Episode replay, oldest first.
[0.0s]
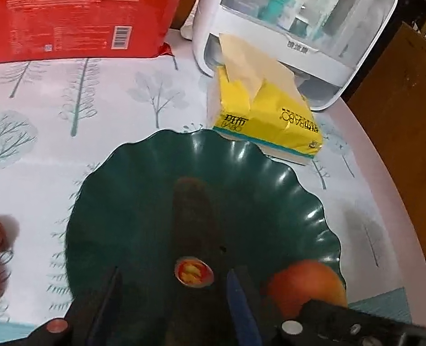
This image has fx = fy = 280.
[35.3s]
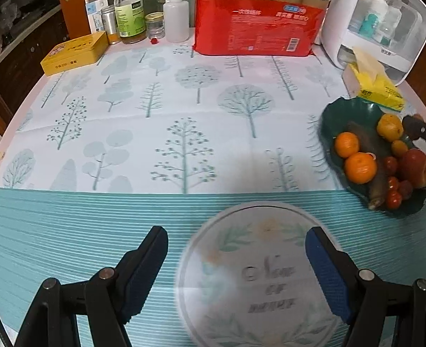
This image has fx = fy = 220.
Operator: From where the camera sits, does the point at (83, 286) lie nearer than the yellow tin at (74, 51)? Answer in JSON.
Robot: {"value": true}
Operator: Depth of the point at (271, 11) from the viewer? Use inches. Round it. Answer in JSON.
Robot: {"value_in": 13}
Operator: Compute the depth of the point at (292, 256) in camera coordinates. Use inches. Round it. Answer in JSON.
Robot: {"value_in": 9}
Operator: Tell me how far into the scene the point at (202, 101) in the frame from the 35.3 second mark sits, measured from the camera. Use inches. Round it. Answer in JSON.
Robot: {"value_in": 14}
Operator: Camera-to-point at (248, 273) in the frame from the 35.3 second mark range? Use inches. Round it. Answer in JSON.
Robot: {"value_in": 9}
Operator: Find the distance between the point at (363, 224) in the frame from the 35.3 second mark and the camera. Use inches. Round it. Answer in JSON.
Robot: {"value_in": 10}
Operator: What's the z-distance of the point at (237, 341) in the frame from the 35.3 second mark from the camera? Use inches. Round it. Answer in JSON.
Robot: {"value_in": 7}
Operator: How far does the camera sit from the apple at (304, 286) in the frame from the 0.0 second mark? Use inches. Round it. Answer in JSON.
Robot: {"value_in": 7}
